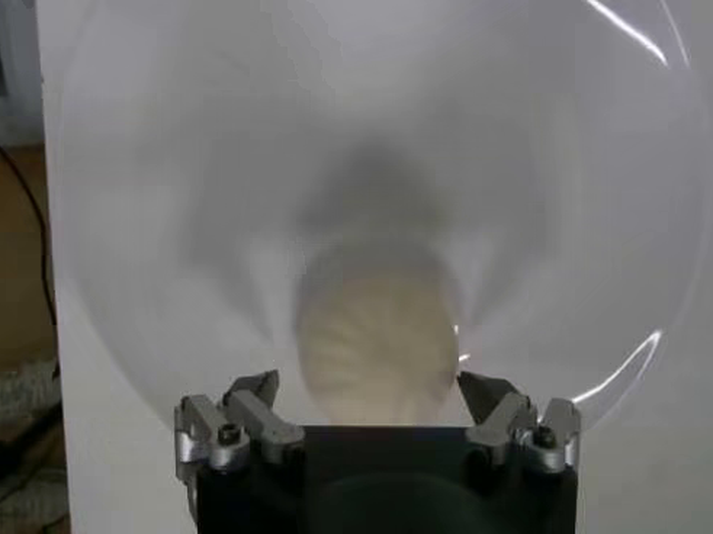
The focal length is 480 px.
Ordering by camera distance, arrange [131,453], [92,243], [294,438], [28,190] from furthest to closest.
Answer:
[28,190] → [131,453] → [92,243] → [294,438]

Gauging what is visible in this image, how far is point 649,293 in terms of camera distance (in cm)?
26.5

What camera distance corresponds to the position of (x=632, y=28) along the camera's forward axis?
0.245 m

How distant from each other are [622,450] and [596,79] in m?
0.210

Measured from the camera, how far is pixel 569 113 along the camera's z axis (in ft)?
0.833

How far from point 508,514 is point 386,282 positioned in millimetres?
143

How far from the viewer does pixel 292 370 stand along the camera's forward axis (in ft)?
0.851

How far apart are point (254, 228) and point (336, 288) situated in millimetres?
54

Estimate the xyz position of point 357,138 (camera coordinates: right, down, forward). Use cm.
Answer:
(0.1, -6.7, 25.0)

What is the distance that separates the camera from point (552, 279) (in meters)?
0.264

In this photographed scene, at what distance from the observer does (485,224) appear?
10.19 inches

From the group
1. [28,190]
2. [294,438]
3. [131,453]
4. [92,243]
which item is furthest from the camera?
[28,190]

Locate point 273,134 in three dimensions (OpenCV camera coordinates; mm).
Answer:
(-43, -69, 247)

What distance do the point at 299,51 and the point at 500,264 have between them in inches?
6.07

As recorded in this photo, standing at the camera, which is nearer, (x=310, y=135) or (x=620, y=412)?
(x=310, y=135)

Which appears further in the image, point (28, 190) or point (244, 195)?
point (28, 190)

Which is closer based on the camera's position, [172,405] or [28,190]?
[172,405]

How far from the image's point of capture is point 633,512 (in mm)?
282

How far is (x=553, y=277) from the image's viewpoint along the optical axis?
0.264 m

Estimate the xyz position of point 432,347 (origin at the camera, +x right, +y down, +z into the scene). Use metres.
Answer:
(0.039, 0.042, 0.247)

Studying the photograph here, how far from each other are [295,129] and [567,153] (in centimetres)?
14.6

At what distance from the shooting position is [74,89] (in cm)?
21.9

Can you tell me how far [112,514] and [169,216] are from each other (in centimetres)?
17.1
